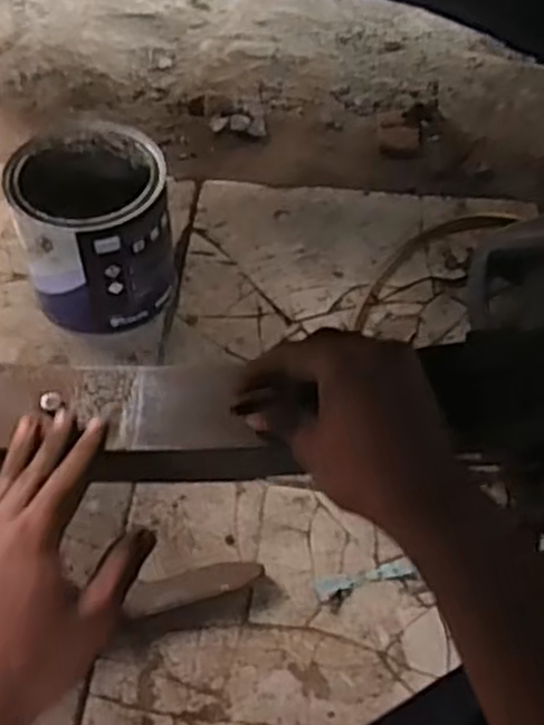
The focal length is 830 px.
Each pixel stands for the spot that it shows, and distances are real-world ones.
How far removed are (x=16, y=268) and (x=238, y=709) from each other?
515 mm

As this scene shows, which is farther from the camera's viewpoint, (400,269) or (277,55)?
(277,55)

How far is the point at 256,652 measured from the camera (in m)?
0.663

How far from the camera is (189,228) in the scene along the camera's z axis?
0.935 metres

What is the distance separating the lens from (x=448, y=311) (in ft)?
2.840

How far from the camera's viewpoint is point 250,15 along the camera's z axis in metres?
1.173

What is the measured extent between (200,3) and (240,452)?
893mm

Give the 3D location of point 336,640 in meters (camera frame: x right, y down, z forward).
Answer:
(0.053, 0.227, 0.671)

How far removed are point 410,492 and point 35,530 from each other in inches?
7.35

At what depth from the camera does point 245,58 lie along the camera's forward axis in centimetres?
109.1

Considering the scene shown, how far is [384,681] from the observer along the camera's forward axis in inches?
25.67

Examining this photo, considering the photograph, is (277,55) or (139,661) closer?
(139,661)

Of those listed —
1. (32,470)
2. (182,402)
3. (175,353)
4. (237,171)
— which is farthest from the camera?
(237,171)

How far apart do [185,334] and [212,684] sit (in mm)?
349

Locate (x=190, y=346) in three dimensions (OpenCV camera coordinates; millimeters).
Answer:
(-83, -16, 840)

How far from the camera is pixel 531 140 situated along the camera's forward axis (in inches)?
39.27

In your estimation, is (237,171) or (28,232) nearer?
(28,232)

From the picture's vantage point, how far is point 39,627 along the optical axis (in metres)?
0.381

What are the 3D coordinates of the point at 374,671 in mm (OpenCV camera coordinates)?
(82, 247, 657)

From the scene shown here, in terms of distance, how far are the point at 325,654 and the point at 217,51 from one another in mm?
790

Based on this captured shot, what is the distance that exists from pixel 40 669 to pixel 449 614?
19.5 cm

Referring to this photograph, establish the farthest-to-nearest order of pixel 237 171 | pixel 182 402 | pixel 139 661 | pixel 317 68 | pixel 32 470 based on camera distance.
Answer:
pixel 317 68
pixel 237 171
pixel 139 661
pixel 182 402
pixel 32 470

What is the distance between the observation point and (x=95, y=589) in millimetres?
405
